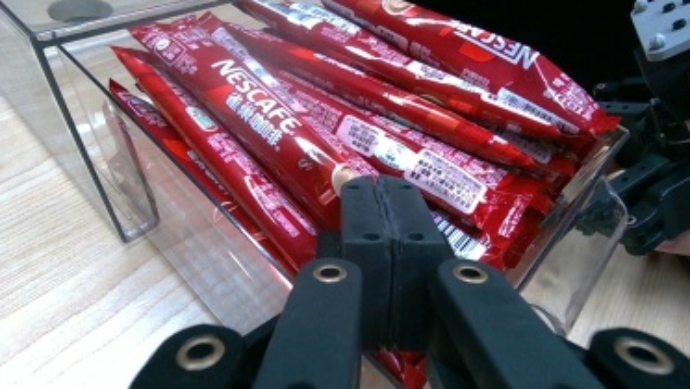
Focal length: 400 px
### From this vantage point, how far off is the spot at (71, 330)? Roughly is fine.
17cm

### How much distance lies between the sachets at (351, 104) and the box at (89, 132), point to point? Roughly is fine.
10cm

### Compute the depth of the box at (89, 132) in camera coordinates. Roughly is fine.
15cm

### How far does the camera sit from the sachets at (351, 104)? Roughly is fine.
15cm

### Which is closer to where the photo was taken from, the spot at (410, 212) or the spot at (171, 275)?
The spot at (410, 212)

